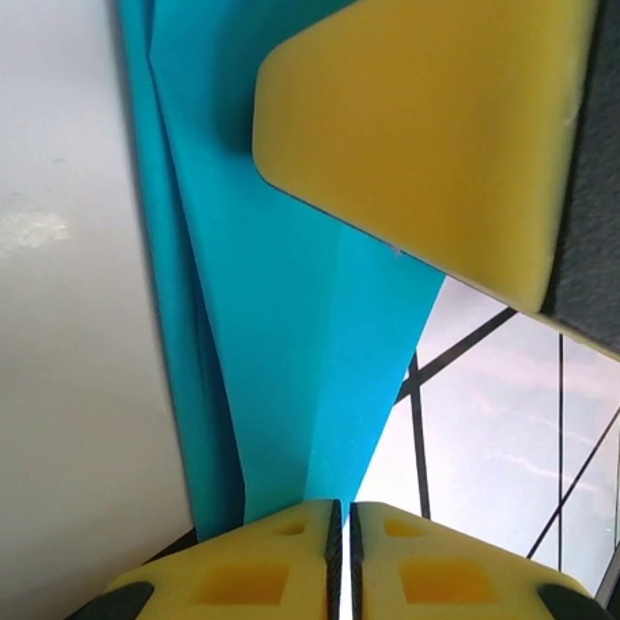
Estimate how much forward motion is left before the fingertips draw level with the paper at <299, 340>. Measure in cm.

In the gripper's forward direction, the gap from the tips to the paper at <299, 340> measures 1.1 centimetres.

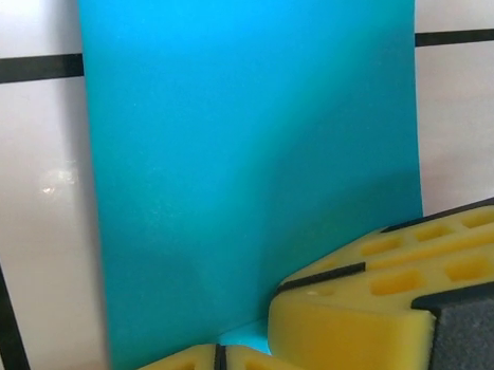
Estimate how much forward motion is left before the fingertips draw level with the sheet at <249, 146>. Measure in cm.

In the gripper's forward direction, the gap from the tips to the sheet at <249, 146> measures 2.2 centimetres.

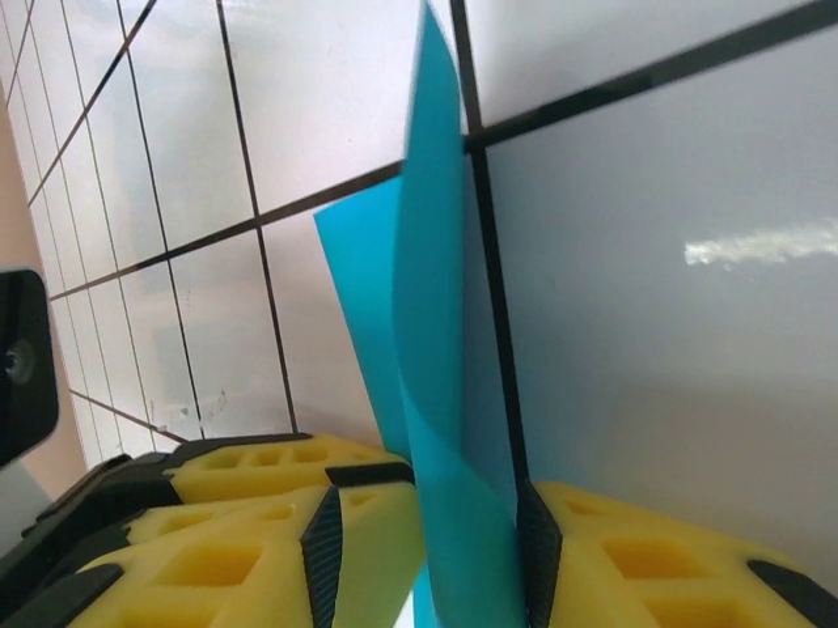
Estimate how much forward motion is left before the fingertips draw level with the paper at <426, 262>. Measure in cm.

In the gripper's forward direction, the gap from the tips to the paper at <426, 262> measures 2.0 centimetres.

